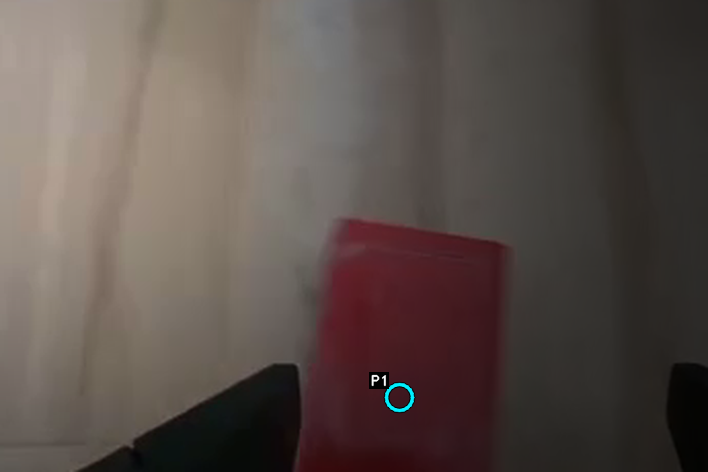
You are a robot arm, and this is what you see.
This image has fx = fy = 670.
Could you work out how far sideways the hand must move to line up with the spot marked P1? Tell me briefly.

Roughly 14 millimeters left.

